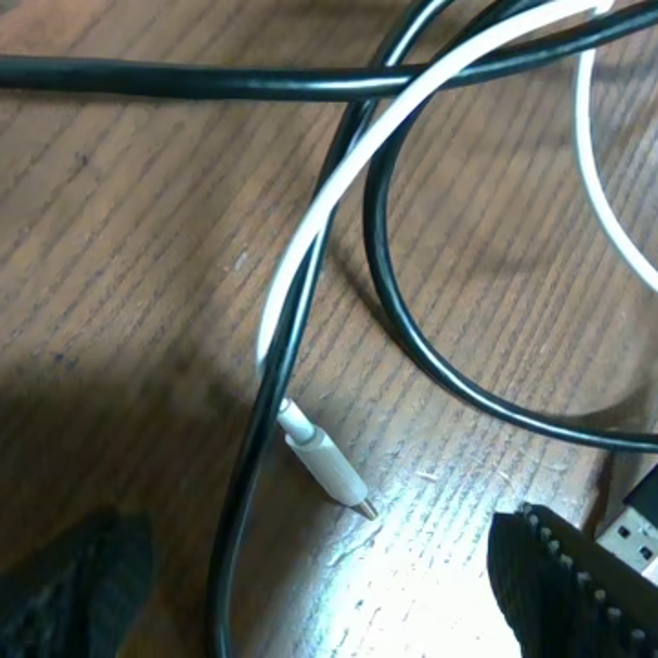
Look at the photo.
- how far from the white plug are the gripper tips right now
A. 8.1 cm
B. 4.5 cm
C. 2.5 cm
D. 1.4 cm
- C
